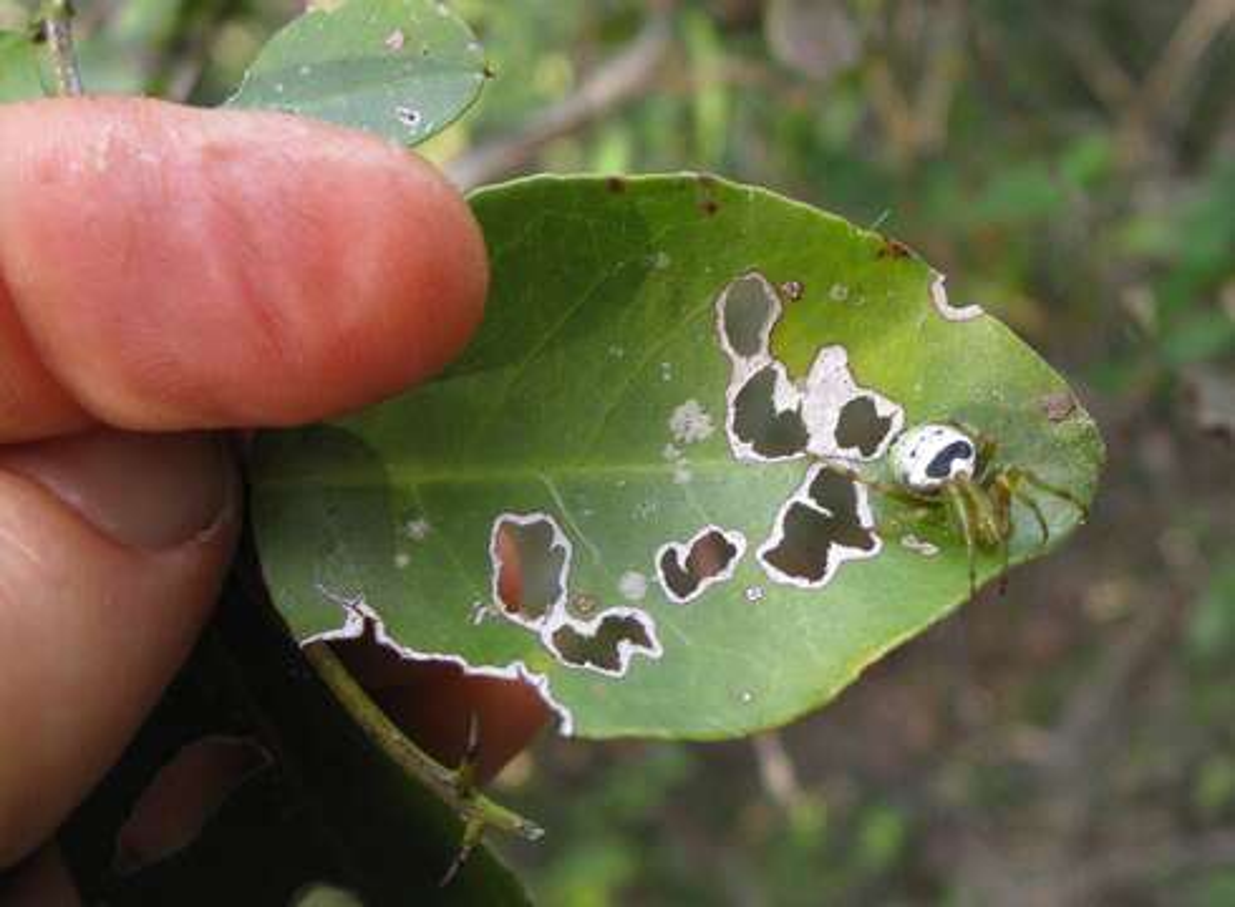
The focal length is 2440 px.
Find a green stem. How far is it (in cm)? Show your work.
Location: (412, 752)
Edges: (306, 656), (533, 840)
Size in the image = √((533 - 306)² + (840 - 656)²) = 292 px
Real size ≈ 1.5 cm
Distance = focal length × real size / size in the image = 2440 × 1.5 / 292 = 12.5 cm
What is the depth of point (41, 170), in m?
0.122
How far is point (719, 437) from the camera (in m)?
0.130
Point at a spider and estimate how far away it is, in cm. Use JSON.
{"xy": [966, 487], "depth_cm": 12.6}
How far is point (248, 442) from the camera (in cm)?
13.8
